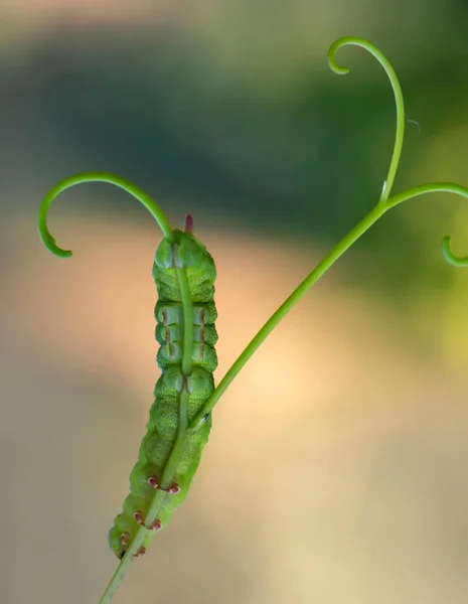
(1) The plant tendril near (397,99) is how far from the camera?
Solution: 12.2 cm
(2) Distance between the green stem near (289,307) and the caterpillar body segment near (172,388) please
Solution: 1.8 cm
(3) 6.9 cm — is the caterpillar body segment closer than that to the camera? Reply YES or NO.
Solution: NO
(4) What depth does the camera see the green stem near (289,307) at?
Solution: 12.1 cm
(5) Give me the range from the camera to the point at (174,257).
Solution: 11.9 cm
(6) Compute the depth of the point at (175,463) in camera coordinates.
Solution: 12.3 cm
(7) Find the depth of the point at (141,499).
Solution: 12.5 cm
(8) What's the distance to the point at (184,366) from the camera position?
Solution: 12.4 cm
